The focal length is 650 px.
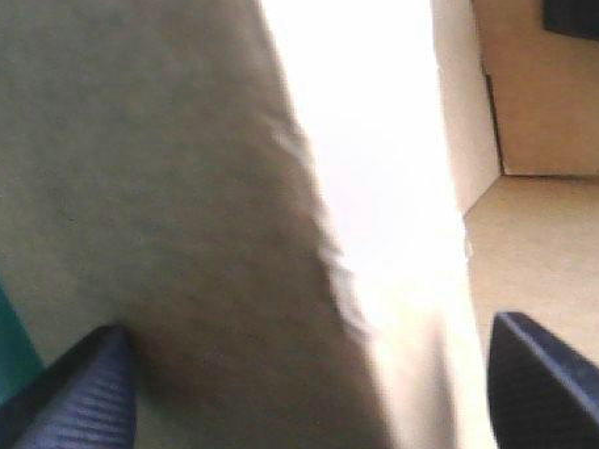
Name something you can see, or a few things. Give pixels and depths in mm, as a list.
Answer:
- thick board (217, 176): 89 mm

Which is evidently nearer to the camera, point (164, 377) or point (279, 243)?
point (279, 243)

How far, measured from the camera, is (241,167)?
0.281 ft

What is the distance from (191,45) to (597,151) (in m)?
0.309

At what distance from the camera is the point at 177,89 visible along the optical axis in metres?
0.085

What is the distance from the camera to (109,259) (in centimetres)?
11.4

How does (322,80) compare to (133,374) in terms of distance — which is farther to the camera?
(133,374)

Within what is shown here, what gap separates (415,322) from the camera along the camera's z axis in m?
0.109

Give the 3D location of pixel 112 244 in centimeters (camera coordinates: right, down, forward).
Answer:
(-3.2, 0.3, 11.1)

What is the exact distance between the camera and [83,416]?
9.7 cm

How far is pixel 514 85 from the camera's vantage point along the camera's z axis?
0.355 metres

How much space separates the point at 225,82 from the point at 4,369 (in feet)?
0.723

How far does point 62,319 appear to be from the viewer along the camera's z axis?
13.5cm

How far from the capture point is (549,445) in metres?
0.096

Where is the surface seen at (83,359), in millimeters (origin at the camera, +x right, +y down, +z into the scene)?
(-33, 21, 101)

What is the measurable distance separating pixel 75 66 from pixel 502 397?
0.286 feet

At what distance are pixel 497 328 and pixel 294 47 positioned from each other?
6.3 cm
